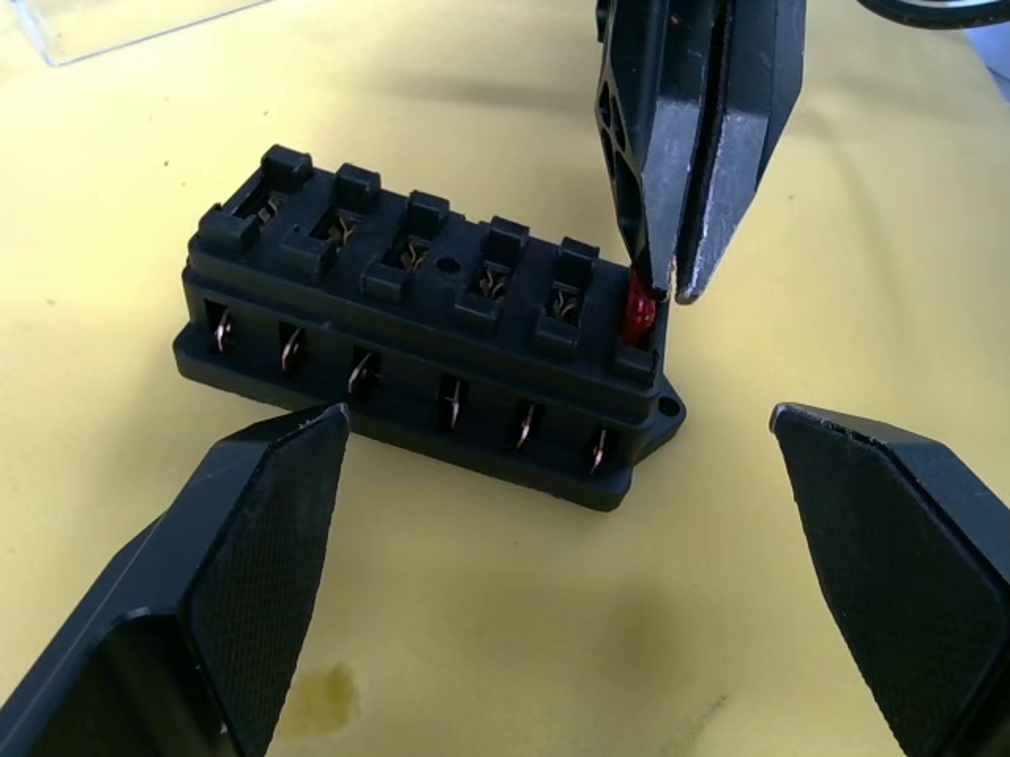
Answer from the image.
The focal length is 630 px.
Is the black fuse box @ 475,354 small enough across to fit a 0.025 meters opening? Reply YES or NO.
NO
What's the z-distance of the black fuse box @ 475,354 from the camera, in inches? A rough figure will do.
5 inches
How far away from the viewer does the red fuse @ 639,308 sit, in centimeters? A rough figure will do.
11 centimeters
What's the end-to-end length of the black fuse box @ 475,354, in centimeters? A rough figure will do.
11 centimeters
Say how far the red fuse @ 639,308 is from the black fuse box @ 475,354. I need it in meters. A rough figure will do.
0.03 meters
